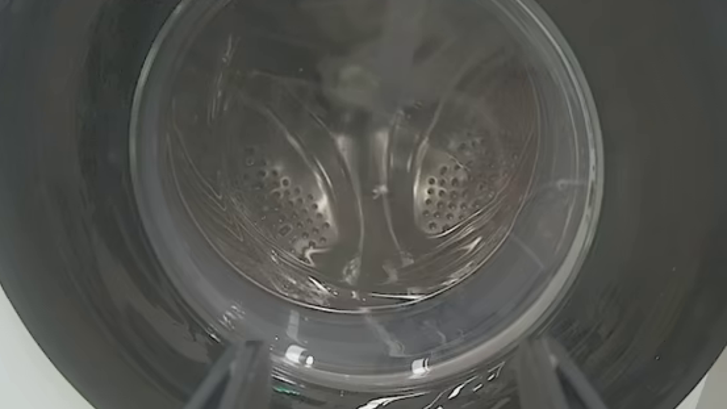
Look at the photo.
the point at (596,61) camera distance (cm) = 37
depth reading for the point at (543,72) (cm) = 39
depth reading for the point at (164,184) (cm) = 44
